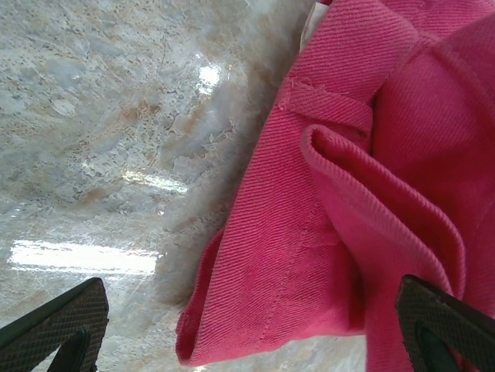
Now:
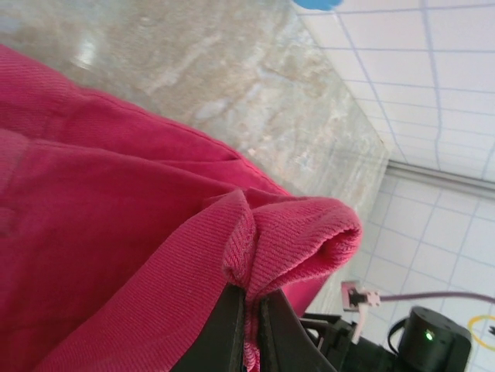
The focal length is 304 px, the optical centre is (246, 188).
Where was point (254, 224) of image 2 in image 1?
moved
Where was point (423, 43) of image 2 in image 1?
out of view
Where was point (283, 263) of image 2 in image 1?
moved
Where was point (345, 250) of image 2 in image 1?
moved
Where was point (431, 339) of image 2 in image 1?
out of view
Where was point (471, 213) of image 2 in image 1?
out of view
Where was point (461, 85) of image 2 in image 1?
out of view
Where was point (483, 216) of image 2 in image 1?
out of view
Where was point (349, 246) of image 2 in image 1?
moved
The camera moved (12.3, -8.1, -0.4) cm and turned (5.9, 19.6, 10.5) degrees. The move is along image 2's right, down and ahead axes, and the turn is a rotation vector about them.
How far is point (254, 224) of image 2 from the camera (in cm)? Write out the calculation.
Match in image 1: it moved, so can't triangulate
Depth by eye ≈ 10.0 cm
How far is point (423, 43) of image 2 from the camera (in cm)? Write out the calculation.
Match in image 1: out of view, so can't triangulate
Depth by eye ≈ 27.6 cm
